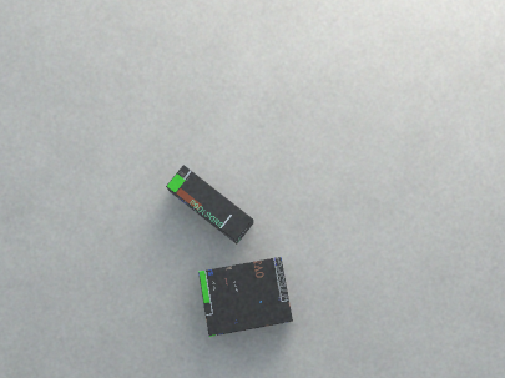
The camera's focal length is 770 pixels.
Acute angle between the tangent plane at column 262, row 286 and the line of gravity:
90 deg
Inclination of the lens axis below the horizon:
79 deg
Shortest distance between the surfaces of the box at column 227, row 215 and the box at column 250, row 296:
2.1cm
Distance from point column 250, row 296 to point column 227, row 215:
7.6cm
